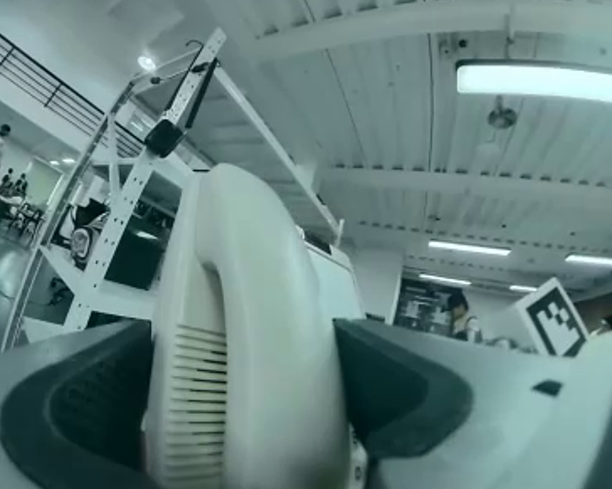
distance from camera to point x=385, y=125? 227.4 cm or so.
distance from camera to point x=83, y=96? 387.2 cm or so.
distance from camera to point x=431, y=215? 381.7 cm or so.
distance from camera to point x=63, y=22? 257.0 cm or so.
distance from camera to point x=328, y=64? 170.0 cm or so.
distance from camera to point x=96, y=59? 369.2 cm or so.
